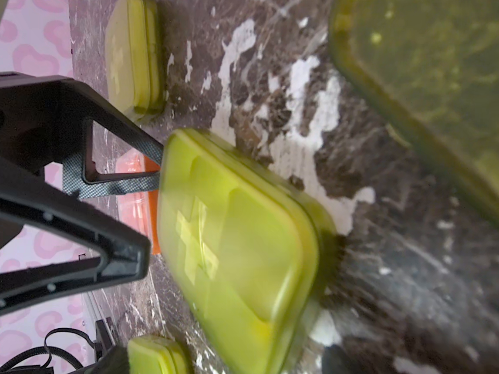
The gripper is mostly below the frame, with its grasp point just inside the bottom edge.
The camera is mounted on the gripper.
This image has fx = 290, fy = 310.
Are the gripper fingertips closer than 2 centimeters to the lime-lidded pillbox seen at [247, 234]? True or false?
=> false
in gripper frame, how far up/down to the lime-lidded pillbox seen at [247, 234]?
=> up 3.4 centimeters
